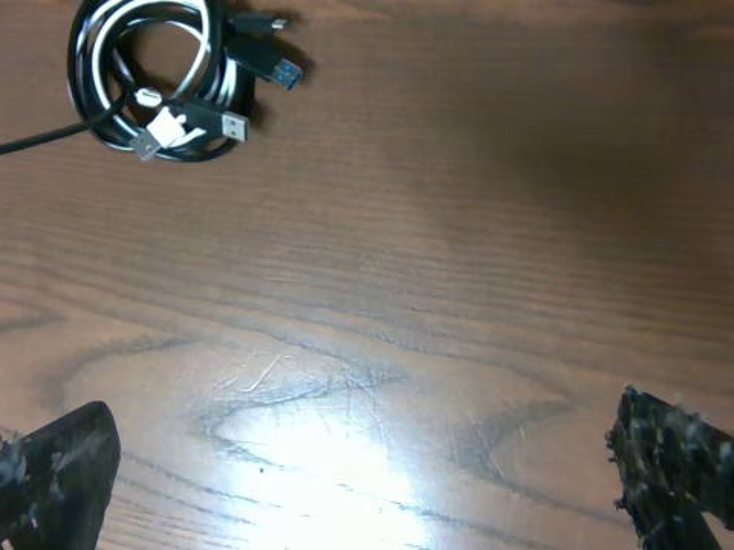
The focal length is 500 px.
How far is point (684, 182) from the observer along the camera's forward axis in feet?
0.755

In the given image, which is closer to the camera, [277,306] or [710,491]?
[710,491]

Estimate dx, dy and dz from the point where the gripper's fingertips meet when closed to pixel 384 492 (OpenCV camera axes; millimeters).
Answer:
(12, 74, 152)

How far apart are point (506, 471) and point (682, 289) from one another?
117 mm

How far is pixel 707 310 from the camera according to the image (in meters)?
0.228

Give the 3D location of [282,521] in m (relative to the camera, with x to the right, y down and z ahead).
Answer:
(-0.044, 0.127, 0.254)

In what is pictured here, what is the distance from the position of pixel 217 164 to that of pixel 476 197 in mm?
136

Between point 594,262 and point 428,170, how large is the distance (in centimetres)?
8.9

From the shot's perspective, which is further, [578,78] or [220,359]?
[220,359]

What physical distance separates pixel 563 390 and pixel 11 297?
304mm

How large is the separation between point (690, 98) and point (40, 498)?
0.278m

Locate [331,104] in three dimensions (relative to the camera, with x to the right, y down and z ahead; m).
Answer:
(-0.019, -0.088, 0.254)

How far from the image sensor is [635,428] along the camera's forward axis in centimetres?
8.9

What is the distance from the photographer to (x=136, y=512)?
0.871 ft

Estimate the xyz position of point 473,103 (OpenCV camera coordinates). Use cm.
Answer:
(5.2, -8.4, 24.4)

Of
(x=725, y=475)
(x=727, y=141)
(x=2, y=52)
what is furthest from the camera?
(x=2, y=52)

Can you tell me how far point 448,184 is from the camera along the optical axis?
24.5 cm

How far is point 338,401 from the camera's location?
251 millimetres

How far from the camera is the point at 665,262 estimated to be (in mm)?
231

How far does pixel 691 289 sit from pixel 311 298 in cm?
17.9

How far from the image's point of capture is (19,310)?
278 millimetres

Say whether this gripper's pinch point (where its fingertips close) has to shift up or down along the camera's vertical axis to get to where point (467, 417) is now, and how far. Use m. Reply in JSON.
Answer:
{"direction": "down", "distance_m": 0.035}

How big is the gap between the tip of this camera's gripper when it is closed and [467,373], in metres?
0.157

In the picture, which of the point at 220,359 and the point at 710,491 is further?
the point at 220,359

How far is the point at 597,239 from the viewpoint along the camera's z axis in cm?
23.5

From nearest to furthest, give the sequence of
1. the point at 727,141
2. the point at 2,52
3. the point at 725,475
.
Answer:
the point at 725,475 → the point at 727,141 → the point at 2,52

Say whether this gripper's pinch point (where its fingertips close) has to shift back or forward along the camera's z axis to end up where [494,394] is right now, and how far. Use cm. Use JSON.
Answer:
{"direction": "forward", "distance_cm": 14.5}
